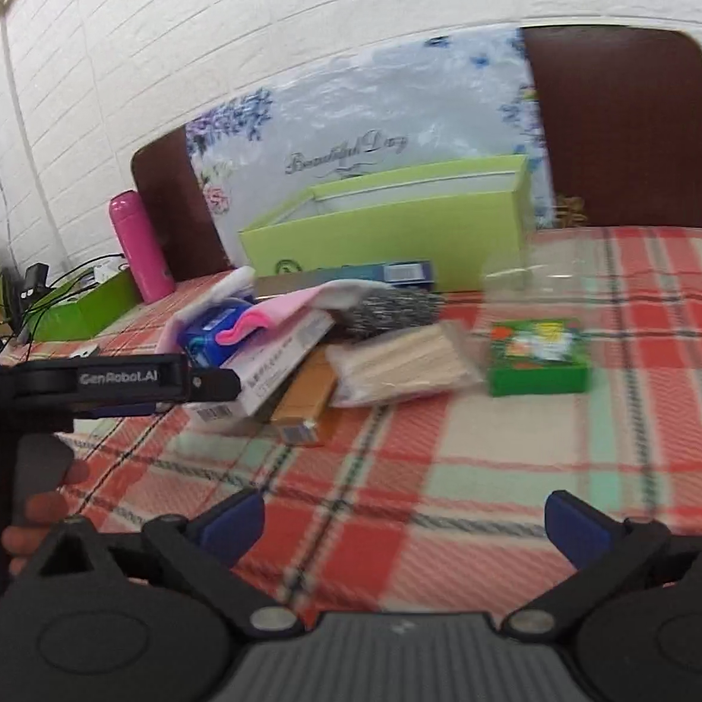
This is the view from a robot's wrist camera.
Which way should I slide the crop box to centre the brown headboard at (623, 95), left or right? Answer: right
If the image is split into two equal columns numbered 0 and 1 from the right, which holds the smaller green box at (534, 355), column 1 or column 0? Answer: column 0
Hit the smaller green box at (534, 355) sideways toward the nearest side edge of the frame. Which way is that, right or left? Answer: right
